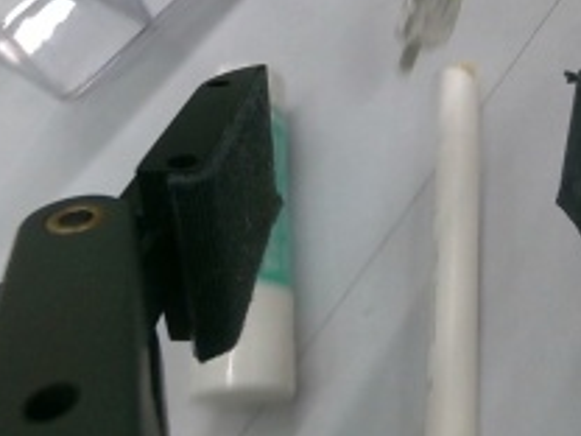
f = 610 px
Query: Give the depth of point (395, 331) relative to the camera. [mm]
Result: Somewhere near 164 millimetres.
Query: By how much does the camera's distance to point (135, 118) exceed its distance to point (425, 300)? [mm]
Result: Just about 51 millimetres.
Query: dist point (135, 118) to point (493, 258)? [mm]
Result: Roughly 129 millimetres in a straight line.
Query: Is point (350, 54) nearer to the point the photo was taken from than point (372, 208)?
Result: No
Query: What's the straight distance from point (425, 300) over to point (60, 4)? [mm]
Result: I'd say 148 millimetres.
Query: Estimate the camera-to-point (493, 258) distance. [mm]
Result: Roughly 167 millimetres from the viewpoint.
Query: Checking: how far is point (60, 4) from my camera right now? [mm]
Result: It's 202 millimetres away.
